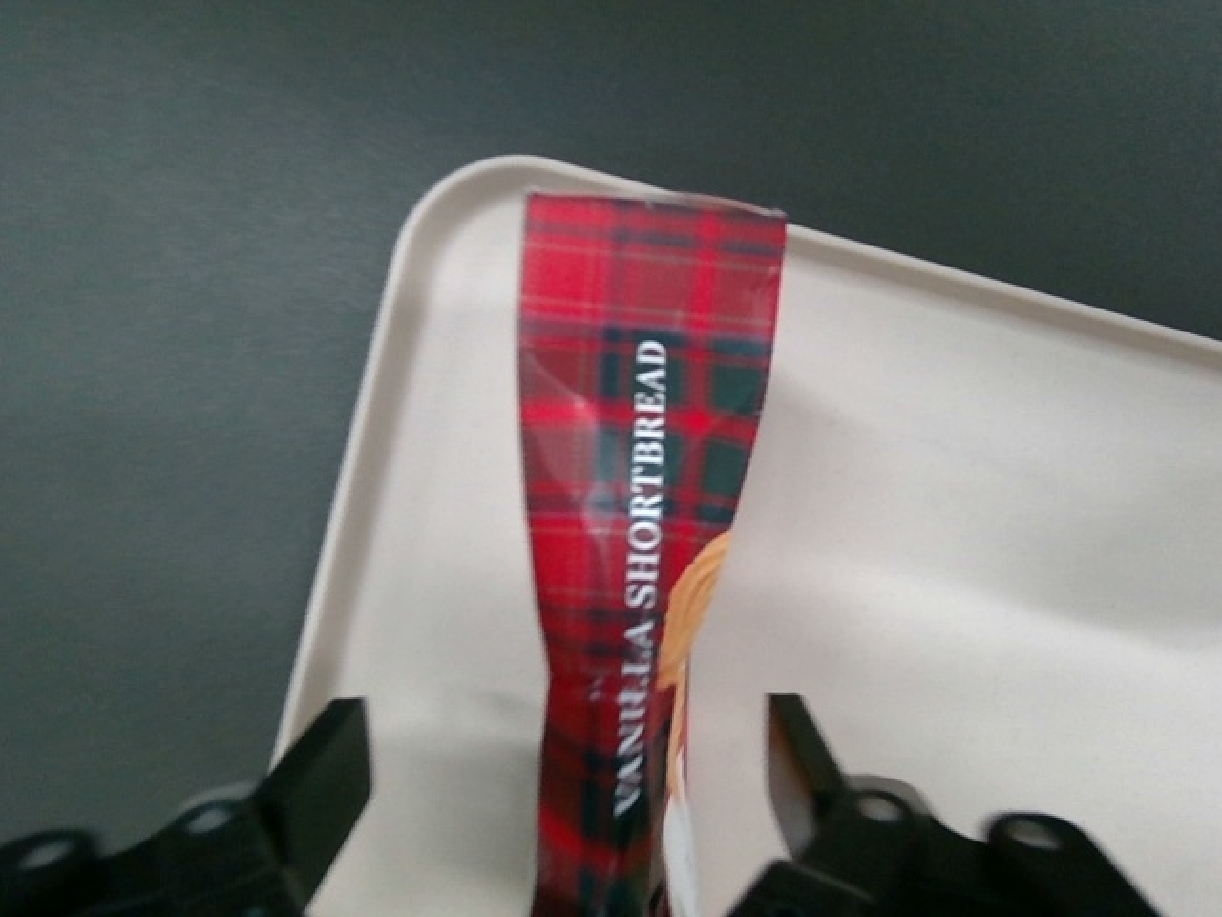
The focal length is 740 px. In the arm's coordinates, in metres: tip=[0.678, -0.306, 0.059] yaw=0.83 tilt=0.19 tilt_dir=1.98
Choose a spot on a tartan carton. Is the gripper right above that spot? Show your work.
Tartan carton: at (642, 631)
Spot straight below the gripper: (561, 705)
Gap right in the picture ≈ 0.011 m
Gap up in the picture ≈ 0.028 m
Picture right, in the arm's axes = (cos(yaw), sin(yaw)) = (cos(0.83), sin(0.83)) = (0.675, 0.738)
Picture up, in the arm's axes = (-sin(yaw), cos(yaw)) = (-0.738, 0.675)
Move = gap right * picture right + gap up * picture up = 0.011 * (0.675, 0.738) + 0.028 * (-0.738, 0.675) = (-0.013, 0.027) m
New position = tip + move = (0.678, -0.306) + (-0.013, 0.027) = (0.665, -0.279) m
Distance to move = sqrt((-0.013)^2 + 0.027^2) = 0.030 m
Lined up (within 0.02 m)? 0.030 >= 0.02, so no
